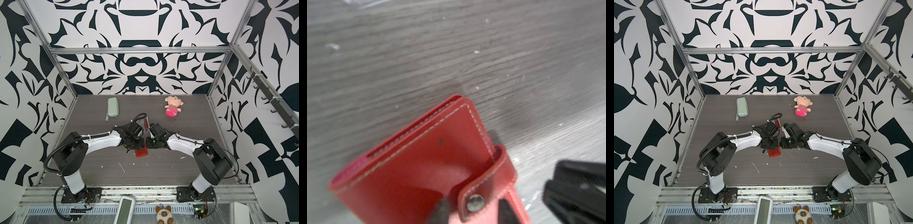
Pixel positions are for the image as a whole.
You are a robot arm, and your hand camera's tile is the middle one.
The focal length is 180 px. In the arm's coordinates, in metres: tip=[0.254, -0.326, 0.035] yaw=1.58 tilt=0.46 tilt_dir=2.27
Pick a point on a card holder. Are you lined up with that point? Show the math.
Card holder: at (417, 172)
Going straight down, the gripper lands at: (466, 210)
Error right in the picture: about -0.024 m
Error up in the picture: about 0.023 m
Picture right, in the arm's axes = (cos(yaw), sin(yaw)) = (cos(1.58), sin(1.58)) = (-0.009, 1.000)
Picture up, in the arm's axes = (-sin(yaw), cos(yaw)) = (-1.000, -0.009)
Move = error right * picture right + error up * picture up = -0.024 * (-0.009, 1.000) + 0.023 * (-1.000, -0.009) = (-0.023, -0.024) m
New position = tip + move = (0.254, -0.326) + (-0.023, -0.024) = (0.231, -0.350) m
Distance to move = sqrt((-0.023)^2 + (-0.024)^2) = 0.033 m
Lined up (within 0.02 m)? 0.033 >= 0.02, so no
